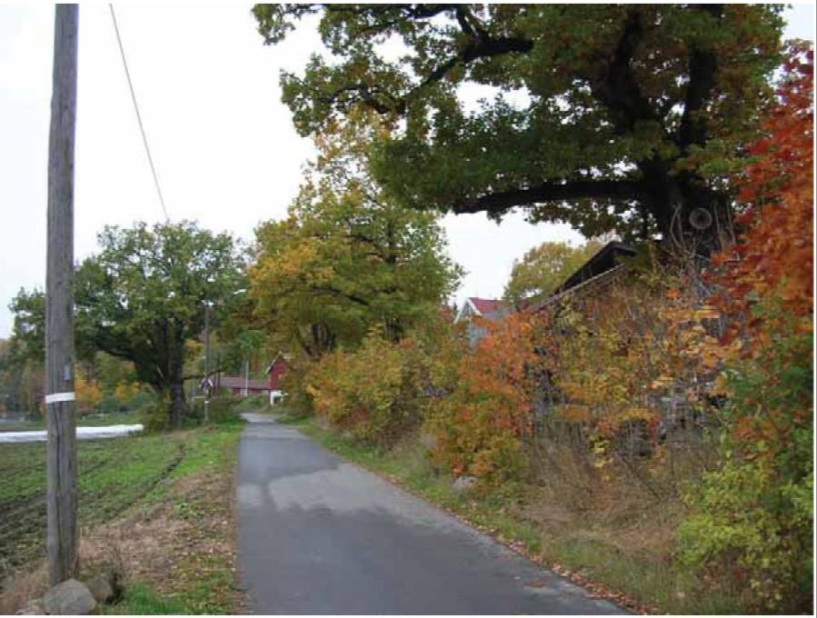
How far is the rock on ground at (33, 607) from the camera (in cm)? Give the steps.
Opposite edges: (16, 614), (47, 614)
Actual size ≈ 25.8 cm
Size in pixels = 47 - 16 = 31 px
Focal length ≈ 790 px
Depth = focal length × actual size / size in pixels = 790 × 25.8 / 31 = 657.5 cm
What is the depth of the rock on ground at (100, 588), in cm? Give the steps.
Opposite edges: (103, 573), (103, 604)
Actual size ≈ 26.5 cm
Size in pixels = 604 - 573 = 31 px
Depth = focal length × actual size / size in pixels = 790 × 26.5 / 31 = 675.3 cm
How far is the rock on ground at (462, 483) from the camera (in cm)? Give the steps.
Opposite edges: (452, 484), (475, 484)
Actual size ≈ 35.9 cm
Size in pixels = 475 - 452 = 23 px
Depth = focal length × actual size / size in pixels = 790 × 35.9 / 23 = 1233.1 cm
